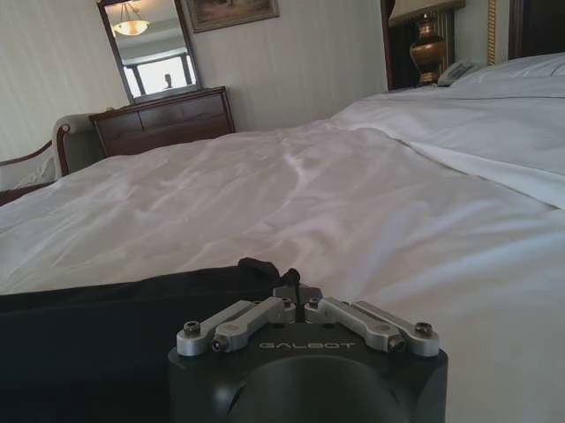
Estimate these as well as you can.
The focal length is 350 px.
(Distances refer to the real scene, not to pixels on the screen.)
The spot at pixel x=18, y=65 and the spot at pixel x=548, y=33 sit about 3.86 meters from each other.
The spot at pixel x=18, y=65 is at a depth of 3.06 meters.
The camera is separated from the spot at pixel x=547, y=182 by 0.35 meters.
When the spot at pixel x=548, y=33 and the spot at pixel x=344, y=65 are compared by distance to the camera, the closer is the spot at pixel x=548, y=33.
